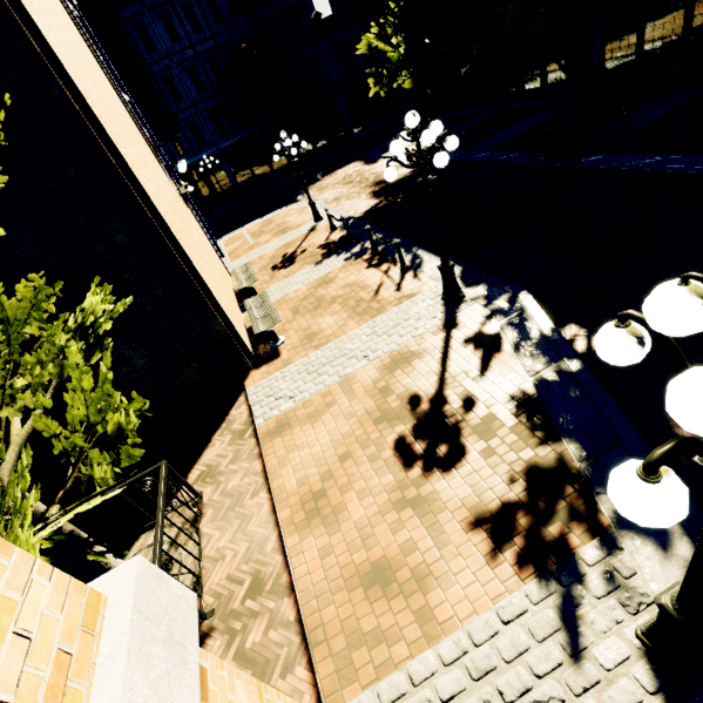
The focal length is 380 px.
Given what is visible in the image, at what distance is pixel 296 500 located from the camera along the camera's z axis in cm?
566

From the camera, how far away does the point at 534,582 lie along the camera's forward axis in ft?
12.7

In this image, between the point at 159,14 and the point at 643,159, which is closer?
the point at 643,159

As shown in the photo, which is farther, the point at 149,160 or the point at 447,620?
the point at 149,160

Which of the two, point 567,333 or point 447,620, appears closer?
point 447,620

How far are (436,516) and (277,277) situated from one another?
33.7 ft

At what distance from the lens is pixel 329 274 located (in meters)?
11.8

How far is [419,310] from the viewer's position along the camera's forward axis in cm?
839

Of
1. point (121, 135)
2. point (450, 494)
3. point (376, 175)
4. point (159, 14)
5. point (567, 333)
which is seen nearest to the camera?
point (450, 494)

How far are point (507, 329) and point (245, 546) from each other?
5660mm

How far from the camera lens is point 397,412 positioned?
632 centimetres

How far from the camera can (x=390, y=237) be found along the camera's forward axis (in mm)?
12198

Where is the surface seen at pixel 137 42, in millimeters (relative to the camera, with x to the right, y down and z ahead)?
(-14171, -20437, 24443)

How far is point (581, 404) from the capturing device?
523cm

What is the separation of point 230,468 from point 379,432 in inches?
114

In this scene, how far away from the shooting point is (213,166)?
29.1m

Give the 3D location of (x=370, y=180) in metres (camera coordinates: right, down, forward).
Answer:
(0.96, -8.92, 19.55)

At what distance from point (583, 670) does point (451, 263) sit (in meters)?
6.34

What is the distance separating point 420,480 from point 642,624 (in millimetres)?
2526

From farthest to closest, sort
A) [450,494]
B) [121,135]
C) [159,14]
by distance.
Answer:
[159,14] → [121,135] → [450,494]

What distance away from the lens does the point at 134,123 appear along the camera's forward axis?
10.9m

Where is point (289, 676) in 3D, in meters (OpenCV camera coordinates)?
(-0.68, 3.53, 4.08)

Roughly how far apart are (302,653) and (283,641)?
0.94 feet
